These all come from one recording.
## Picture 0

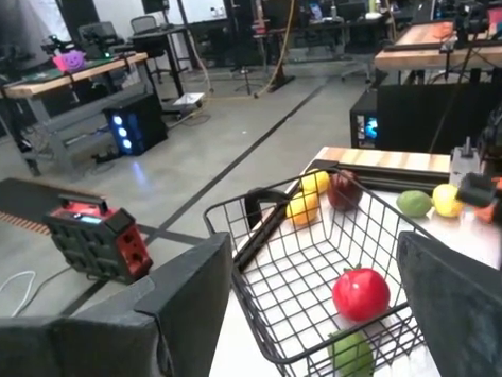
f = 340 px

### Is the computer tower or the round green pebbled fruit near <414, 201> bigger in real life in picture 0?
The computer tower

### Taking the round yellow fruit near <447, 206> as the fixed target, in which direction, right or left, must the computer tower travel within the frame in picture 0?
Right

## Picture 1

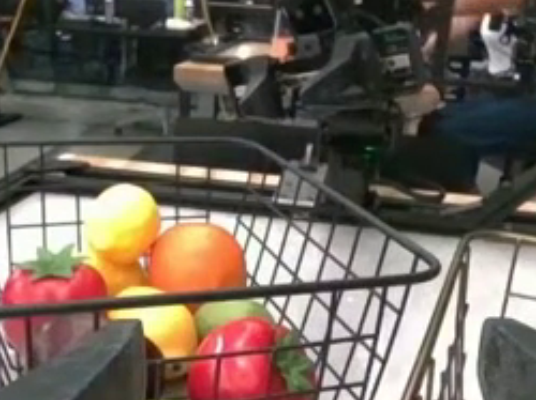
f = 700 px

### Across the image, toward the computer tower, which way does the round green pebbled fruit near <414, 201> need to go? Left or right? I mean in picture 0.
Left

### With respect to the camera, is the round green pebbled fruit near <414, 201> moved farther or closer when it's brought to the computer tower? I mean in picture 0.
Farther

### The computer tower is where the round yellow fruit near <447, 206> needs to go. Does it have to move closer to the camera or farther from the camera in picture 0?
Farther

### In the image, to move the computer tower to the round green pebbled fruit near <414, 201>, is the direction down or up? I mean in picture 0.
Down

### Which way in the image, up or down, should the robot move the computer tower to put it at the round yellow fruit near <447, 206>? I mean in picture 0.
Down

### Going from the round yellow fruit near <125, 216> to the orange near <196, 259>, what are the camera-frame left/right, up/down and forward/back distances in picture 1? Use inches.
1.9 inches right, 1.1 inches down and 0.6 inches back

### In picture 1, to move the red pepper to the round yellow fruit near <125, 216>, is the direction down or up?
Up

